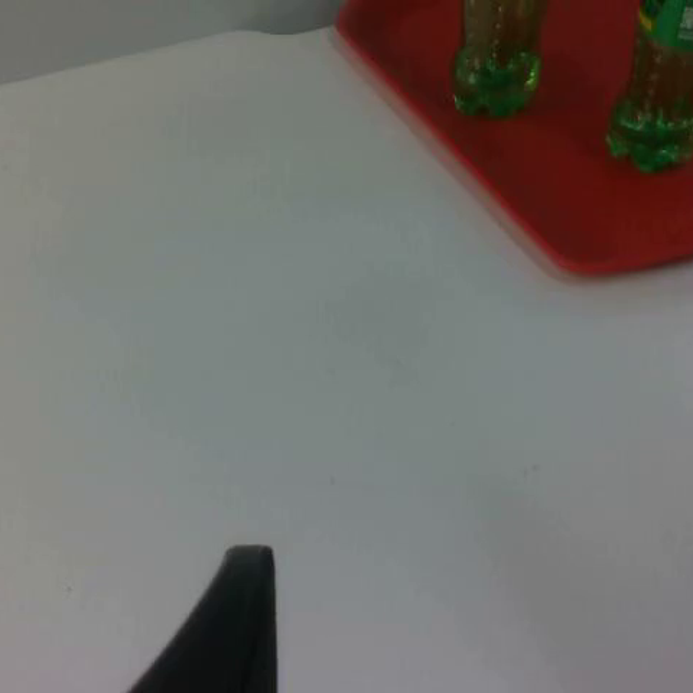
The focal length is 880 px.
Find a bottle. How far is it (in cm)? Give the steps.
Position in the image: (497, 64)
Edge pixels: (458, 52), (541, 60)
Apparent size = √((541 - 458)² + (60 - 52)²) = 83 px
Real size ≈ 5.9 cm
Distance from the camera = focal length · real size / apparent size = 880 · 5.9 / 83 = 62.6 cm
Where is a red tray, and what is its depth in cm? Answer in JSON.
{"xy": [602, 217], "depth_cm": 56.8}
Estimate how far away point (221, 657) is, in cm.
8.8
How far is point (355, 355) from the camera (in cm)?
51.1
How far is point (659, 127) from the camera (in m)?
0.57
